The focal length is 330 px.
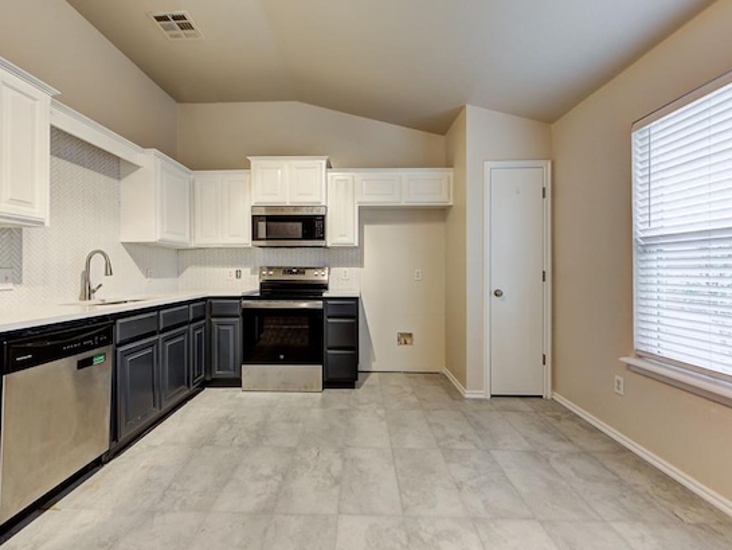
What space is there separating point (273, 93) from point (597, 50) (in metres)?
3.03

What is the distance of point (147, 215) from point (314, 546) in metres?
2.88

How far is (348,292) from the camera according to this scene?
143 inches

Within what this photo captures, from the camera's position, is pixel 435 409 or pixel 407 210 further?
pixel 407 210

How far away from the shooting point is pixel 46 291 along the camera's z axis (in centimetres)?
213

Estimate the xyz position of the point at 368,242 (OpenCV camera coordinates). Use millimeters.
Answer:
(15, -383, 3903)

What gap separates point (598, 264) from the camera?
2.57 metres

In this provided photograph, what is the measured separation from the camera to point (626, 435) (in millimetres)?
2313

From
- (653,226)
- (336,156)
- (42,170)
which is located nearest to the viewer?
(42,170)

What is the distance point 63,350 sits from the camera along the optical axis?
1.61 m

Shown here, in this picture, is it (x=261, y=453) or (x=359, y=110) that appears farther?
(x=359, y=110)

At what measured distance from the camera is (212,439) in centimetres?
225

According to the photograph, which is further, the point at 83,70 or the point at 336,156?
the point at 336,156

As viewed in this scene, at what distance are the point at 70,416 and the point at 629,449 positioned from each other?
11.1ft

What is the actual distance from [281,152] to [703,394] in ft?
13.3

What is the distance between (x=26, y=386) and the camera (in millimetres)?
1421

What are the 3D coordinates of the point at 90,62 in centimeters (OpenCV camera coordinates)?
(-226, -173, 255)

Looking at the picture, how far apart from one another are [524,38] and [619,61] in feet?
2.11

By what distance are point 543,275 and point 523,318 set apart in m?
0.44

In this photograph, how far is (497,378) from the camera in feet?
10.4

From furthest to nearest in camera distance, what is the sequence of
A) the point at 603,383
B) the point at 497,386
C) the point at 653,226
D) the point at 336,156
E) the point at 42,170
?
1. the point at 336,156
2. the point at 497,386
3. the point at 603,383
4. the point at 653,226
5. the point at 42,170

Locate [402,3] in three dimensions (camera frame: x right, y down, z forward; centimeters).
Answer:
(22, -172, 209)

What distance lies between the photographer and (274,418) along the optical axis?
2.60 m
